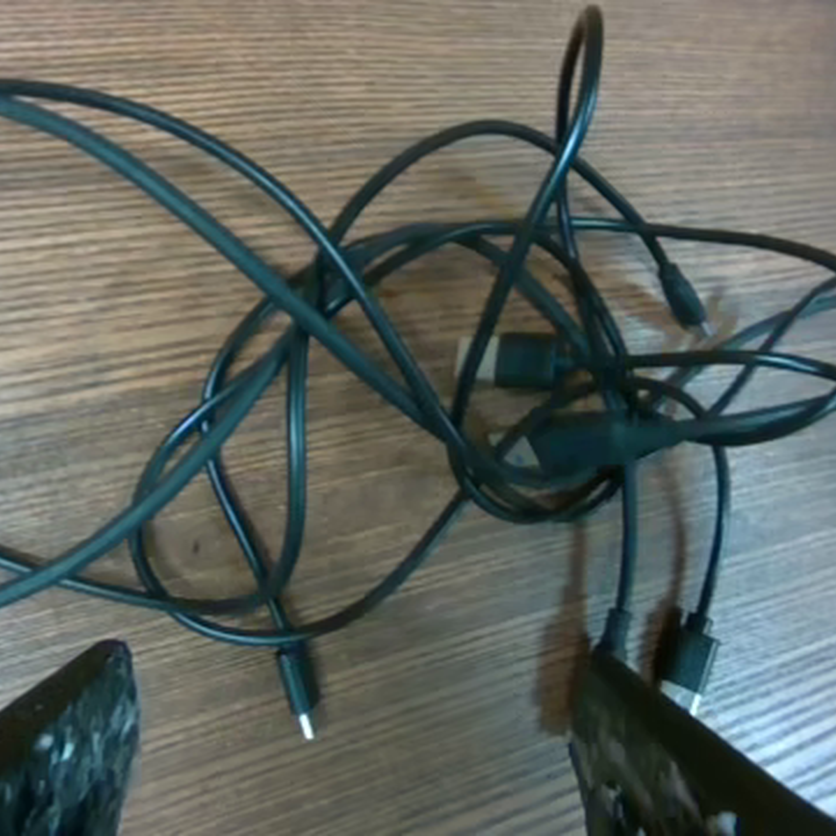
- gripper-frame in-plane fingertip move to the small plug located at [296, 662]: 0.7 inches to the left / 2.5 inches down
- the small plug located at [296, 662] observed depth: 7.3 inches
